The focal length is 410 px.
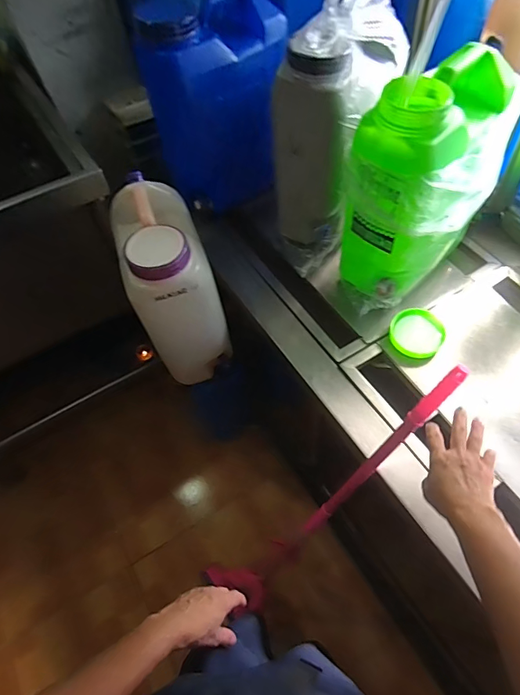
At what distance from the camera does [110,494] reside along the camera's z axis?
1694mm

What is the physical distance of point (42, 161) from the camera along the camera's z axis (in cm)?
147.8

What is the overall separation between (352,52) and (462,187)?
318 millimetres

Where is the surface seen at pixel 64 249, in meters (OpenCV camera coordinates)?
(-0.545, -0.263, 1.277)

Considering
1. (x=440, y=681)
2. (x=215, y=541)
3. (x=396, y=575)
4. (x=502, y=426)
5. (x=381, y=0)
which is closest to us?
(x=502, y=426)

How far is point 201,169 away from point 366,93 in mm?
487

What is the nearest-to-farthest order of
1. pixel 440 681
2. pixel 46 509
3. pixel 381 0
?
pixel 381 0, pixel 440 681, pixel 46 509

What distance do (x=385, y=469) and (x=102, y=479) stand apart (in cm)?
131.1

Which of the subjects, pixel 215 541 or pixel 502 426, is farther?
pixel 215 541

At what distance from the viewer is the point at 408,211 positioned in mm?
766

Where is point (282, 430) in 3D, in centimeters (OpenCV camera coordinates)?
(8.3, 29.6, 139.7)

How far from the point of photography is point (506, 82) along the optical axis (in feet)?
2.518

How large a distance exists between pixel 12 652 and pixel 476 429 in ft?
5.035

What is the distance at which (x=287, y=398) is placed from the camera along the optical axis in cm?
139.8

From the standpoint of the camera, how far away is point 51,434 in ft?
5.178

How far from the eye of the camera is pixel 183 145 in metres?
1.128

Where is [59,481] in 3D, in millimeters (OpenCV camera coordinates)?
(-761, 527, 1609)

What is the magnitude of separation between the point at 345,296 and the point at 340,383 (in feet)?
0.825

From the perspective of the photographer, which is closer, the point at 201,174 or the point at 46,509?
the point at 201,174

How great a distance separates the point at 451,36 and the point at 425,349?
36.78 inches

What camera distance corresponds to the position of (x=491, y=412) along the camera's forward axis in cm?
80.0

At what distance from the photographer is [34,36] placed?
1216mm

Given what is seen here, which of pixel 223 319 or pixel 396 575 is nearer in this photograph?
pixel 223 319
